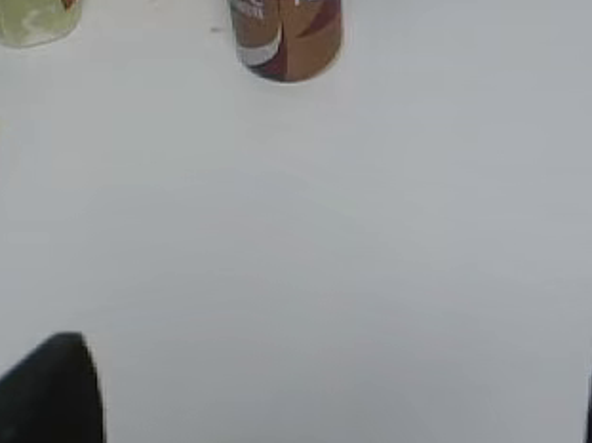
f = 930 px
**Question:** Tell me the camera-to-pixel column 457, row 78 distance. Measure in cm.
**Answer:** Approx. 46.6 cm

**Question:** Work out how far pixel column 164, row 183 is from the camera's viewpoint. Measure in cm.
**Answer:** Approx. 44.1 cm

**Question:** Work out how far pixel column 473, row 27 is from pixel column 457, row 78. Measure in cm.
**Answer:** Approx. 3.9 cm

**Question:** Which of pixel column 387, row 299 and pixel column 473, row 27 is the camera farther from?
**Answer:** Pixel column 473, row 27

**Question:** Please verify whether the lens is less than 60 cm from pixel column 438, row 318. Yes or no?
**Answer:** Yes

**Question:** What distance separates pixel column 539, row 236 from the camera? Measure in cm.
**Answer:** Approx. 40.5 cm

